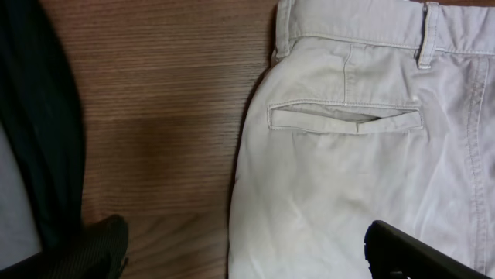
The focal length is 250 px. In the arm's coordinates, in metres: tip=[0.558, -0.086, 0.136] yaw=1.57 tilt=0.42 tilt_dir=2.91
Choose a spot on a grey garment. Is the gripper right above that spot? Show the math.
Grey garment: at (19, 239)
Going straight down, the gripper lands at: (232, 169)
Error right in the picture ≈ -0.158 m
Error up in the picture ≈ -0.045 m
Picture right, in the arm's axes = (cos(yaw), sin(yaw)) = (cos(1.57), sin(1.57)) = (0.001, 1.000)
Picture up, in the arm's axes = (-sin(yaw), cos(yaw)) = (-1.000, 0.001)
Move = error right · picture right + error up · picture up = -0.158 · (0.001, 1.000) + (-0.045) · (-1.000, 0.001) = (0.045, -0.158) m
Goal = tip + move = (0.558, -0.086) + (0.045, -0.158) = (0.603, -0.244) m
Length of the move = √(0.045² + (-0.158)²) = 0.164 m
Lined up (within 0.02 m)? 0.164 ≥ 0.02, so no
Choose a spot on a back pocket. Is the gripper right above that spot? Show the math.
Back pocket: at (319, 117)
Going straight down, the gripper lands at: (232, 169)
Error right in the picture ≈ 0.075 m
Error up in the picture ≈ 0.049 m
Picture right, in the arm's axes = (cos(yaw), sin(yaw)) = (cos(1.57), sin(1.57)) = (0.001, 1.000)
Picture up, in the arm's axes = (-sin(yaw), cos(yaw)) = (-1.000, 0.001)
Move = error right · picture right + error up · picture up = 0.075 · (0.001, 1.000) + 0.049 · (-1.000, 0.001) = (-0.049, 0.075) m
Goal = tip + move = (0.558, -0.086) + (-0.049, 0.075) = (0.509, -0.011) m
Length of the move = √((-0.049)² + 0.075²) = 0.090 m
Lined up (within 0.02 m)? 0.090 ≥ 0.02, so no
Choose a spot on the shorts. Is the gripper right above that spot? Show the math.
Shorts: at (366, 149)
Going straight down, the gripper lands at: (232, 169)
Error right in the picture ≈ 0.122 m
Error up in the picture ≈ 0.020 m
Picture right, in the arm's axes = (cos(yaw), sin(yaw)) = (cos(1.57), sin(1.57)) = (0.001, 1.000)
Picture up, in the arm's axes = (-sin(yaw), cos(yaw)) = (-1.000, 0.001)
Move = error right · picture right + error up · picture up = 0.122 · (0.001, 1.000) + 0.020 · (-1.000, 0.001) = (-0.020, 0.122) m
Goal = tip + move = (0.558, -0.086) + (-0.020, 0.122) = (0.538, 0.036) m
Length of the move = √((-0.020)² + 0.122²) = 0.124 m
Lined up (within 0.02 m)? 0.124 ≥ 0.02, so no
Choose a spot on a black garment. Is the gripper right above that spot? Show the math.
Black garment: at (40, 105)
Going straight down, the gripper lands at: (232, 169)
Error right in the picture ≈ -0.147 m
Error up in the picture ≈ 0.055 m
Picture right, in the arm's axes = (cos(yaw), sin(yaw)) = (cos(1.57), sin(1.57)) = (0.001, 1.000)
Picture up, in the arm's axes = (-sin(yaw), cos(yaw)) = (-1.000, 0.001)
Move = error right · picture right + error up · picture up = -0.147 · (0.001, 1.000) + 0.055 · (-1.000, 0.001) = (-0.055, -0.147) m
Goal = tip + move = (0.558, -0.086) + (-0.055, -0.147) = (0.503, -0.233) m
Length of the move = √((-0.055)² + (-0.147)²) = 0.157 m
Lined up (within 0.02 m)? 0.157 ≥ 0.02, so no
